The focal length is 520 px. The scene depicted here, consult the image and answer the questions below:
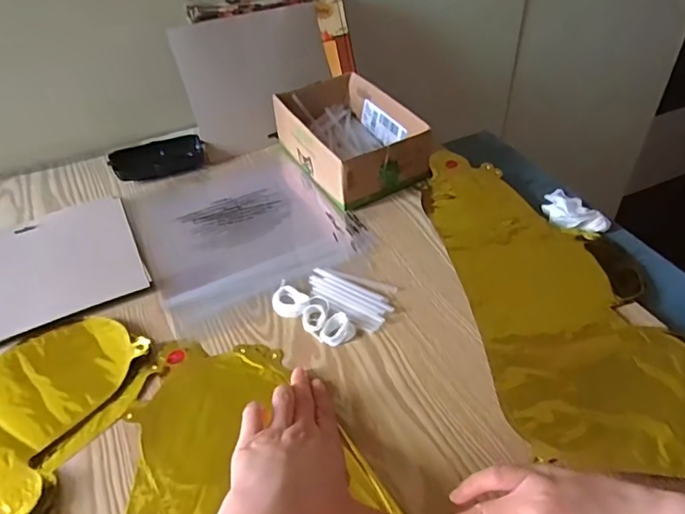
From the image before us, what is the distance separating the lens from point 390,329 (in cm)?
48.9

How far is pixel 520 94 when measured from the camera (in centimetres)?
177.1

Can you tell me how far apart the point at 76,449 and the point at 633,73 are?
1638mm

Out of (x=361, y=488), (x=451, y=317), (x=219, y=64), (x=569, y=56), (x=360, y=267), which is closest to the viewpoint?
(x=361, y=488)

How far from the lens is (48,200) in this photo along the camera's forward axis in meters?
0.670

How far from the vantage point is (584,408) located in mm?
416

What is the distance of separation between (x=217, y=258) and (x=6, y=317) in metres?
0.202

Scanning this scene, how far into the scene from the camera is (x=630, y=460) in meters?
0.381

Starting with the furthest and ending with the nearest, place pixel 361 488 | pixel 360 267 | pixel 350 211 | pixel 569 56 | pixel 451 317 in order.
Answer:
pixel 569 56 → pixel 350 211 → pixel 360 267 → pixel 451 317 → pixel 361 488

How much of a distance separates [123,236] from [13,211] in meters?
0.160

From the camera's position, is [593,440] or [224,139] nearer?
[593,440]

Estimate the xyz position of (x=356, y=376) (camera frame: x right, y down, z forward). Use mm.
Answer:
(13, 103, 454)

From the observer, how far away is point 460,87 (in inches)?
39.66

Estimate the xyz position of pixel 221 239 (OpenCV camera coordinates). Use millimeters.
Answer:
(-135, -20, 604)

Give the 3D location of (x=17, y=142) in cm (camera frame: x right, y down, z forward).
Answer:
(-42.4, -14.9, 72.2)

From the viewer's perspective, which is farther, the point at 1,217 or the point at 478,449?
the point at 1,217

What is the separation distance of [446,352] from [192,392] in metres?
0.221

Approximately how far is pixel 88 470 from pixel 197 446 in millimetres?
81

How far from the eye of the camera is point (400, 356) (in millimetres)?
466

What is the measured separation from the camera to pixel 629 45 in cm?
151.0

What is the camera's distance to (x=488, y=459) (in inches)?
15.41

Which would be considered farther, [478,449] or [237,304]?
[237,304]

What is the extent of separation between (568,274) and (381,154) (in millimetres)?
238
